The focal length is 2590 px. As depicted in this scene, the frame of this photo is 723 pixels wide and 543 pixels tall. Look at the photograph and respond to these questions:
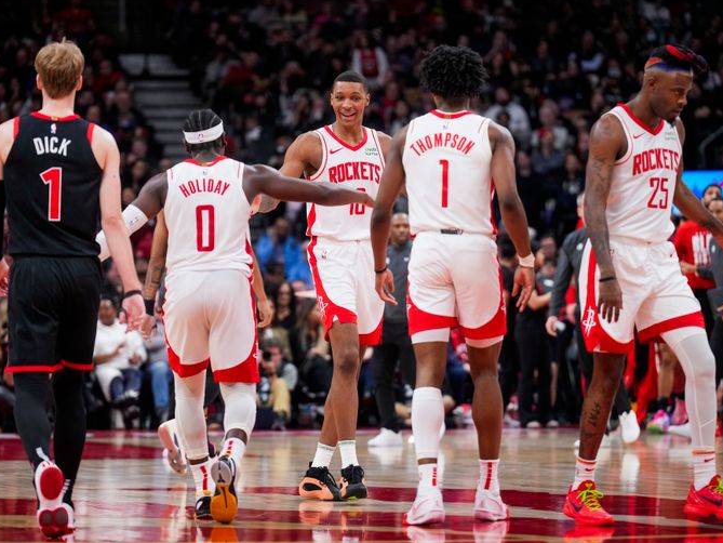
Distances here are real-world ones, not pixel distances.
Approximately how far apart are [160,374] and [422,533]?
55.7 feet

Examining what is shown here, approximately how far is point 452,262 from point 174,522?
68.6 inches

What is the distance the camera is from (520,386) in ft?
94.4

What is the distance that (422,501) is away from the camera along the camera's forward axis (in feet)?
37.5

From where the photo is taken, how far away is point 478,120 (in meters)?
12.0

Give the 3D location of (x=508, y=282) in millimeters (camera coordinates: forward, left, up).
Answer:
(28215, -1598, -123)

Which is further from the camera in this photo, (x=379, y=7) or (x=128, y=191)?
(x=379, y=7)

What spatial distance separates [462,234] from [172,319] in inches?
60.2

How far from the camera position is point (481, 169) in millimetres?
11949

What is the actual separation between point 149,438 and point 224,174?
481 inches

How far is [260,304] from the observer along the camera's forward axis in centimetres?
1424

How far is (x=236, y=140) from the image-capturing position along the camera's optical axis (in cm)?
3737

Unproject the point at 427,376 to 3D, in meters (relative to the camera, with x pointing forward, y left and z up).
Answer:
(11.89, -0.30, -0.48)

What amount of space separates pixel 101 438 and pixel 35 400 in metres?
13.2

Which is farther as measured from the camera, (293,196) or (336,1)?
(336,1)

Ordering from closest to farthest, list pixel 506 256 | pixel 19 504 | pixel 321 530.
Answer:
pixel 321 530 → pixel 19 504 → pixel 506 256

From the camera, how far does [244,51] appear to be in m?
41.6

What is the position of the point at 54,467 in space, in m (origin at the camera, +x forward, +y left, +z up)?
(10.48, 1.24, -0.79)

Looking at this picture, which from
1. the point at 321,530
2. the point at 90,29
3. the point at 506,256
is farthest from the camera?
the point at 90,29

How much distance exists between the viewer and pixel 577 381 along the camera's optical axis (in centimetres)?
3037

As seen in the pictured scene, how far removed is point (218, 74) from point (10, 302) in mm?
29989

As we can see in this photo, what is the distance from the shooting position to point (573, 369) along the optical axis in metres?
30.2
